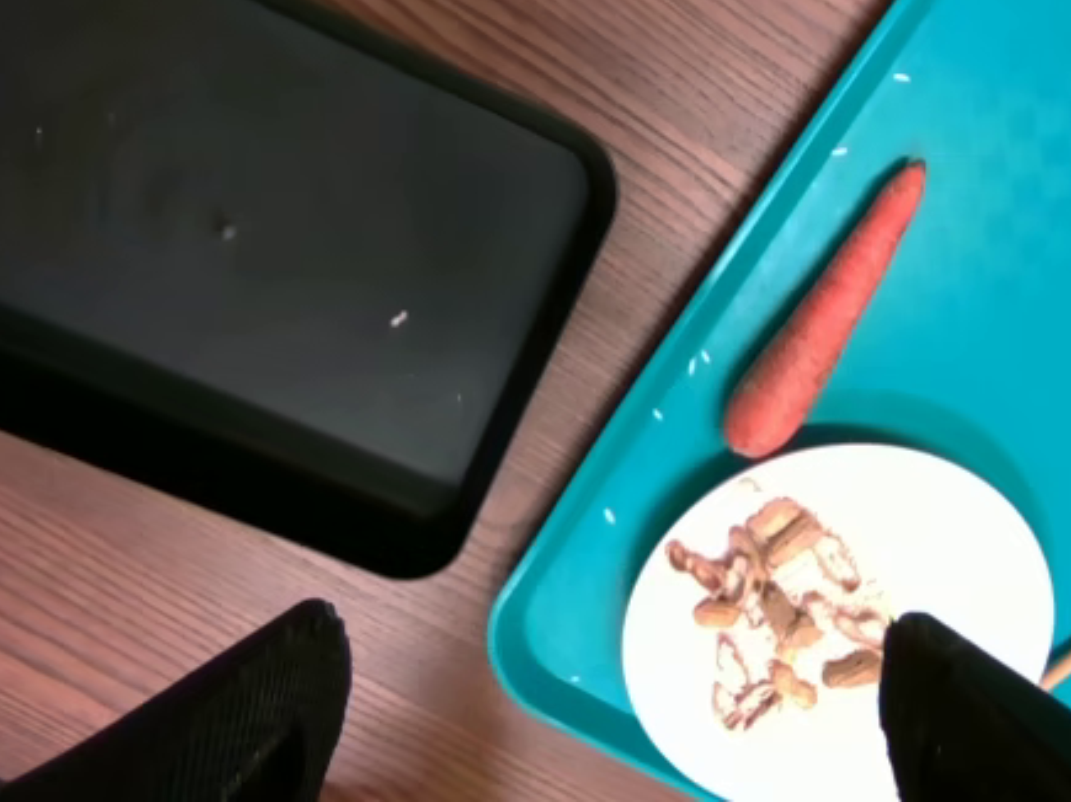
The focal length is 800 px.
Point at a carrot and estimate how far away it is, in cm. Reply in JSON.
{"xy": [781, 385], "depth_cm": 30.7}
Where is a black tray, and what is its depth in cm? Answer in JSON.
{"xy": [212, 252], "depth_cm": 31.2}
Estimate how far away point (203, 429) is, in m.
0.331
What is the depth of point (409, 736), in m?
0.378
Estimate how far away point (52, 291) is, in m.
0.315
